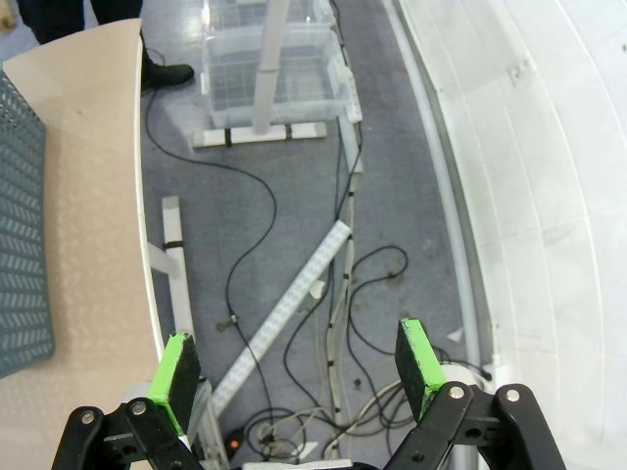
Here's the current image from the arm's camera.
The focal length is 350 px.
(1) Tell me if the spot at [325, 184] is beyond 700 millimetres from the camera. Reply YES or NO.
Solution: YES
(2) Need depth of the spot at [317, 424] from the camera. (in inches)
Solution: The depth is 45.8 inches.
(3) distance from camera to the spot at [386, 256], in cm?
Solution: The camera is 129.8 centimetres from the spot at [386, 256].
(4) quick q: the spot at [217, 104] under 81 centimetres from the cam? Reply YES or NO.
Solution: NO
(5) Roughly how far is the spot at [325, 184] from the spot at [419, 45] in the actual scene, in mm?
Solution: I'd say 840 millimetres.
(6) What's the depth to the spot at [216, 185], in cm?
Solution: Roughly 122.8 centimetres.
